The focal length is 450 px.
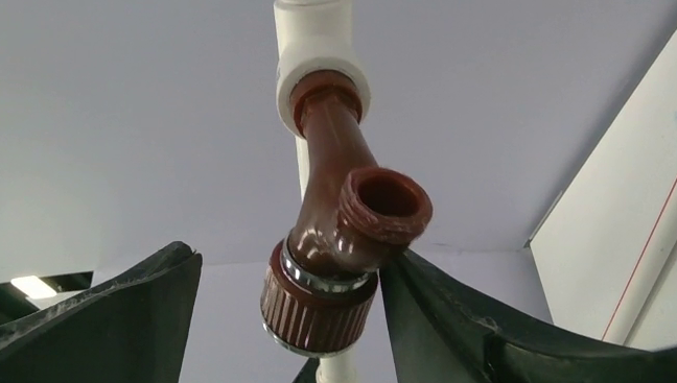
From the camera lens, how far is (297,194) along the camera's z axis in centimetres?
75.9

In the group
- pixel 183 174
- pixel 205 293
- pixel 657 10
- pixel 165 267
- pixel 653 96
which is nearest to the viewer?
pixel 165 267

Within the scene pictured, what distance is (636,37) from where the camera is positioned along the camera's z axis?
0.540 metres

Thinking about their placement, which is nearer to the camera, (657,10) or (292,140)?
(657,10)

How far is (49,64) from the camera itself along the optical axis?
51.0 cm

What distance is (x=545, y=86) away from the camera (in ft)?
1.968

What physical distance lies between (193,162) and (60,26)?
0.261 m

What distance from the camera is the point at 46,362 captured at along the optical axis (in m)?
0.057

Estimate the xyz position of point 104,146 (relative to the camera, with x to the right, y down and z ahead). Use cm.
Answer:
(-34.4, -6.6, 63.2)

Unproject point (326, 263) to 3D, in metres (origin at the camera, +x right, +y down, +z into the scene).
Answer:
(-0.004, 0.020, 0.126)

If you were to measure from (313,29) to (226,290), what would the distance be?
2.642ft

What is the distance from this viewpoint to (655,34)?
1.760 feet

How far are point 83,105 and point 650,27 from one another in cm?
68.6

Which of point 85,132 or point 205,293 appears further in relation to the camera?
point 205,293

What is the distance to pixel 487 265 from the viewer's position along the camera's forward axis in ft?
3.169

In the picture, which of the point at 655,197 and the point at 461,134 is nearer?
the point at 655,197

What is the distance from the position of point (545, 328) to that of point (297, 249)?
0.234 ft

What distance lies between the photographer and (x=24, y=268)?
93.1 cm

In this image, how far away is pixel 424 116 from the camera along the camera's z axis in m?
0.641

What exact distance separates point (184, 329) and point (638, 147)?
0.621 metres

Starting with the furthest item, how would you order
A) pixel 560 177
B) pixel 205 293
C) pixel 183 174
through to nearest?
pixel 205 293 > pixel 560 177 > pixel 183 174

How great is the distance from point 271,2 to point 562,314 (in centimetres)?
69.0

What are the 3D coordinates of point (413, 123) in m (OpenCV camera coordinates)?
(0.104, -0.096, 0.654)
